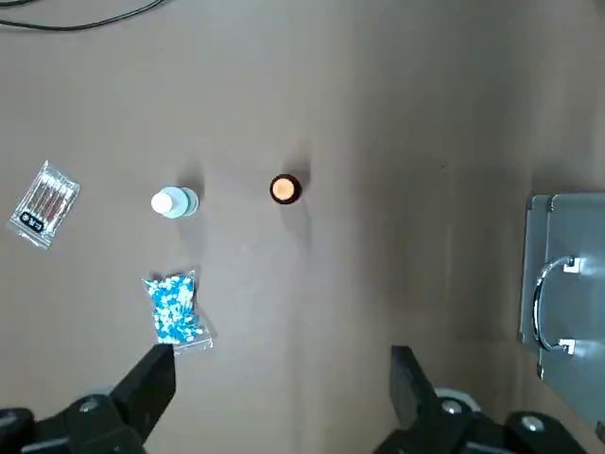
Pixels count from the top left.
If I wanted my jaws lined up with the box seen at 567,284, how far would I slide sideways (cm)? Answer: 31.7 cm right
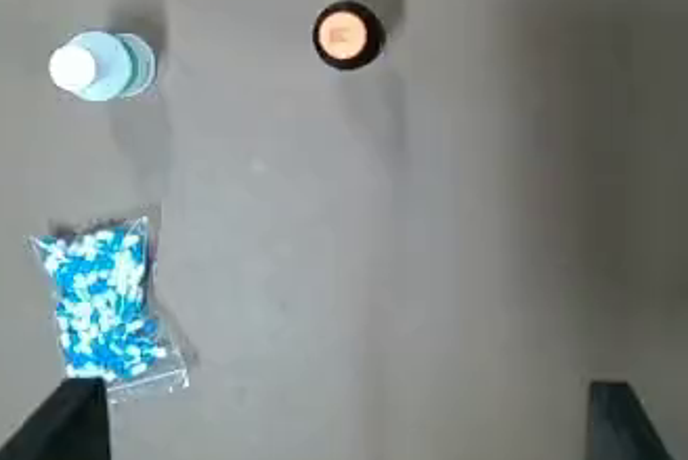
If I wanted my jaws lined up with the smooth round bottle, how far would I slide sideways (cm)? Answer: 18.7 cm left
